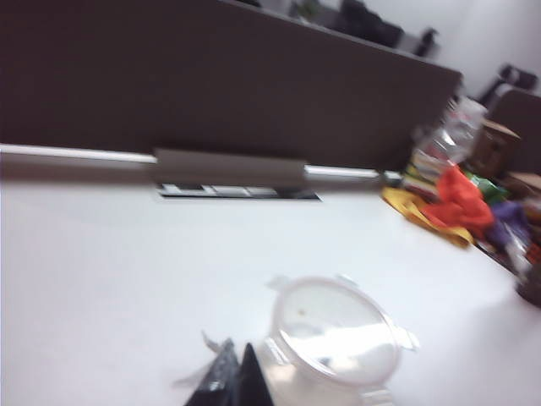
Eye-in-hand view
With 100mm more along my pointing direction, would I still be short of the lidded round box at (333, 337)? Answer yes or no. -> yes
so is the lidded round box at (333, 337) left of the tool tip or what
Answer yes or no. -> no
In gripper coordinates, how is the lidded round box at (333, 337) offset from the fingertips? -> right: 73mm / down: 279mm / forward: 257mm
